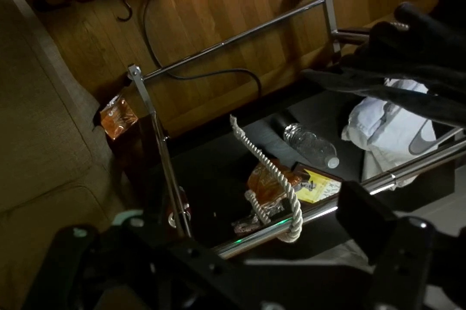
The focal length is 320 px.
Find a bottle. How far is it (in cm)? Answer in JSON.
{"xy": [311, 145], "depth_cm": 74.7}
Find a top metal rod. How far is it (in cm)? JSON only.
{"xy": [292, 13], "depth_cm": 109.9}
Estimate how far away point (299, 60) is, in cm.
122.8
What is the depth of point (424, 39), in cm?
58.7
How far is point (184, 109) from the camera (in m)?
1.23
